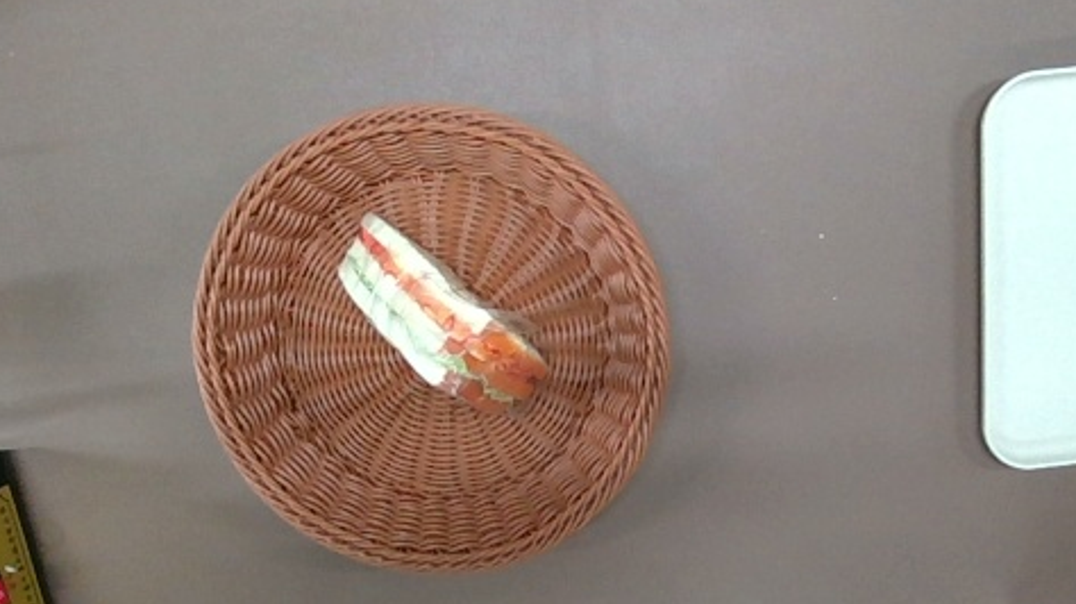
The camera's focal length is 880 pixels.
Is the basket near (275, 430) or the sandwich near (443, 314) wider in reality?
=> basket
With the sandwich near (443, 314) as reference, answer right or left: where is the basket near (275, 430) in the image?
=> left
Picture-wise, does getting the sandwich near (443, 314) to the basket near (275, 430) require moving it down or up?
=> down
